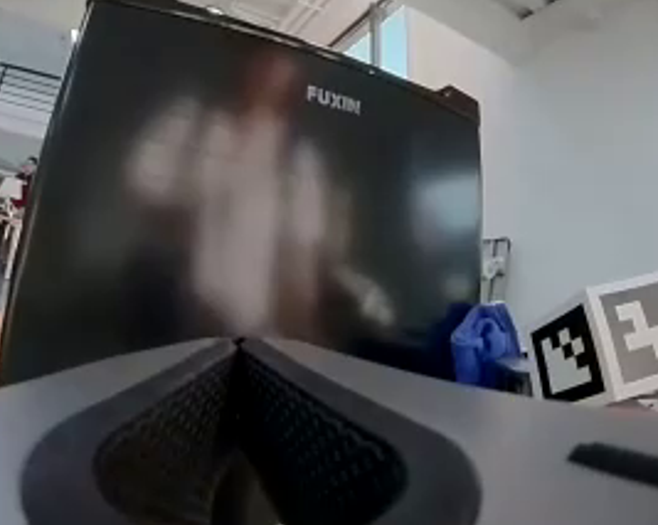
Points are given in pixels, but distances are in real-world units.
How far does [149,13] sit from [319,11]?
6.199m

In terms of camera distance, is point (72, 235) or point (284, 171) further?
point (284, 171)

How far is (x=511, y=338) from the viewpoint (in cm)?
36.9

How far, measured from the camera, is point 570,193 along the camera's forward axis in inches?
90.26

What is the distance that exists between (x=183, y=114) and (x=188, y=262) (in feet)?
0.337

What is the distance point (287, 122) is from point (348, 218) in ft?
0.294

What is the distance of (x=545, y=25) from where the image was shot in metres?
2.276

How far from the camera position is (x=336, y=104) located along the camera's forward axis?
11.26 inches

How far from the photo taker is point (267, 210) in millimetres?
261

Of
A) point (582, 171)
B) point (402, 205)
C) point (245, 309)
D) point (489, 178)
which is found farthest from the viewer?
point (489, 178)

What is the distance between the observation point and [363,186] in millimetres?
303

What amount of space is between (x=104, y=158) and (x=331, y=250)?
177mm

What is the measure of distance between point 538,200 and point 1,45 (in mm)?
6699

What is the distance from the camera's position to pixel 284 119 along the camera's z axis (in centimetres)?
26.4

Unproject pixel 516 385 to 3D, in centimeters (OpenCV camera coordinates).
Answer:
(15.6, 10.6, 31.7)

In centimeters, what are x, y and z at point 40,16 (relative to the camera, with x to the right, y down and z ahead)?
(-416.9, -347.5, 356.2)

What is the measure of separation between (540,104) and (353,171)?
279.3 centimetres

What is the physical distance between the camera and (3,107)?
139.54 inches

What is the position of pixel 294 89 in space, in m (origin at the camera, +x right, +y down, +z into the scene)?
(-0.023, -0.132, 0.266)

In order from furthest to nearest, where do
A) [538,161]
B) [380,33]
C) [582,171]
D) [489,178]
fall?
[380,33] > [489,178] > [538,161] > [582,171]

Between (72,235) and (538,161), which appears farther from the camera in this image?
(538,161)

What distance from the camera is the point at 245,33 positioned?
0.798 ft
